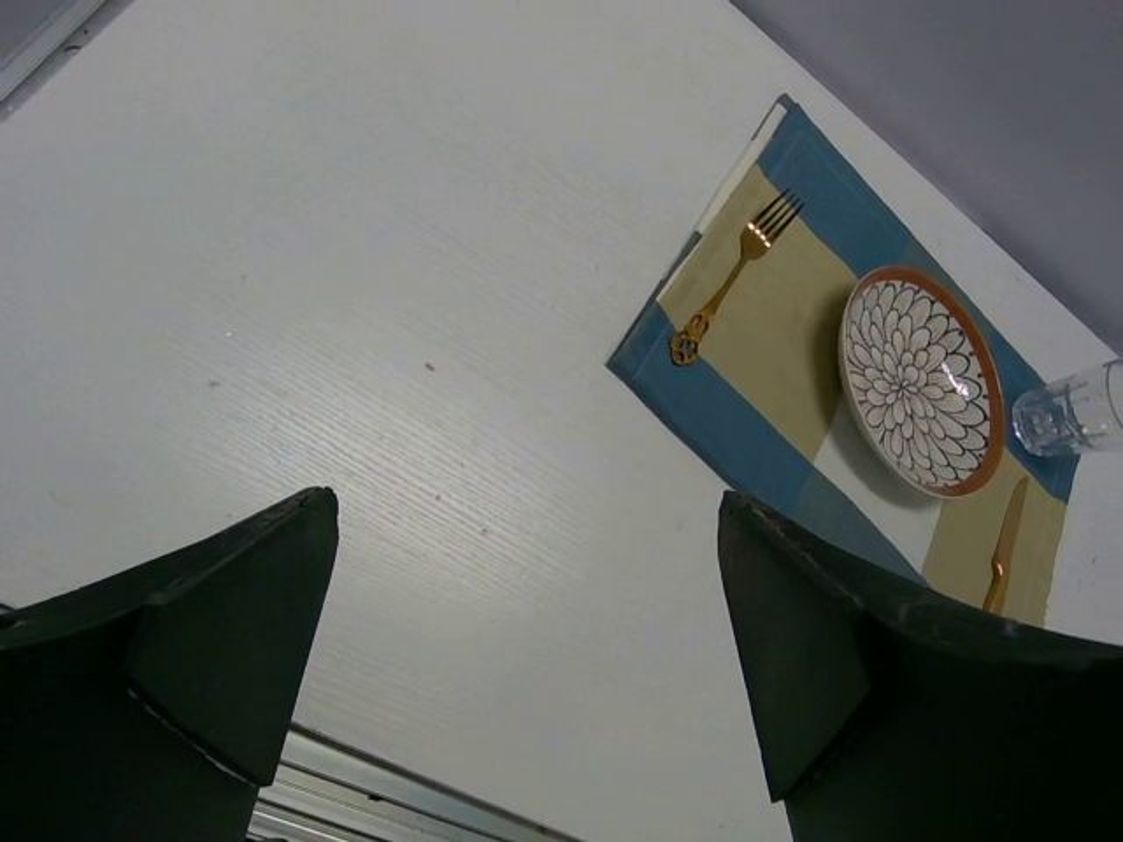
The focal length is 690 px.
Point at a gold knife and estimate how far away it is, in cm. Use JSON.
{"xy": [1004, 553], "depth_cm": 62.2}
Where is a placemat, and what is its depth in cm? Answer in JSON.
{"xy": [758, 407], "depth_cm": 52.9}
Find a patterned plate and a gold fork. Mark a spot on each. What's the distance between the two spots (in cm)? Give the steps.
Patterned plate: pixel (922, 390), depth ≈ 61.7 cm
Gold fork: pixel (762, 232), depth ≈ 58.1 cm
Offset in the image plane ≈ 20.4 cm
Depth offset = 61.7 - 58.1 = 3.6 cm
Straight-line distance = √(offset in the image plane² + depth offset²) = √(20.4² + 3.6²) = 20.7 cm
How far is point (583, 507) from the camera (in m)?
0.444
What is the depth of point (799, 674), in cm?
10.0
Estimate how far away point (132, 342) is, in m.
0.353
